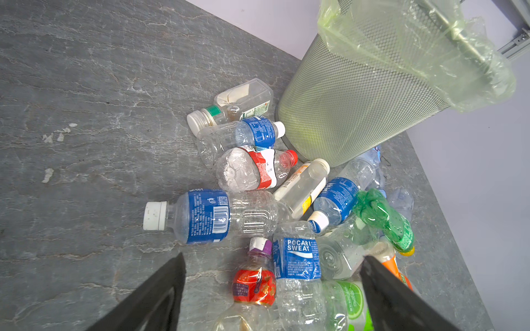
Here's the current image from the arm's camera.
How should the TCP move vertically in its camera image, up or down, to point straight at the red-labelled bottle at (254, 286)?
Down.
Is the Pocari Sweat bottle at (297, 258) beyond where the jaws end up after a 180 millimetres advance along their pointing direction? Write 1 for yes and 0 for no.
0
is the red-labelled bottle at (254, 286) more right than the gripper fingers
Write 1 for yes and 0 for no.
0
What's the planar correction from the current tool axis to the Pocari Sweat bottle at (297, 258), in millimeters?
Right by 42 millimetres; down by 134 millimetres.
